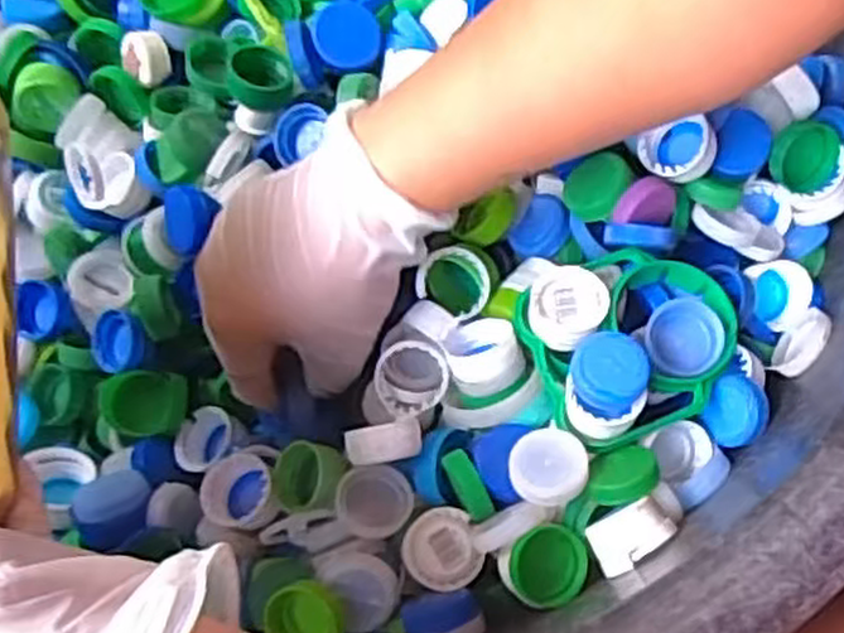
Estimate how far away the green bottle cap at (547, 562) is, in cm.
36.6
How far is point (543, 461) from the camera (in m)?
0.367
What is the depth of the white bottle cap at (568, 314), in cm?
39.3
